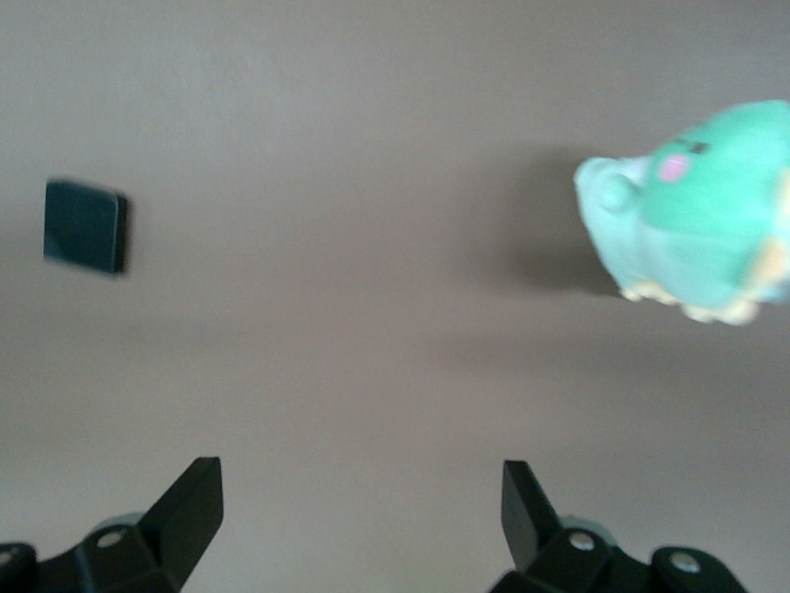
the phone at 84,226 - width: 7.6 cm
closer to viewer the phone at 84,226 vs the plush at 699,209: the plush
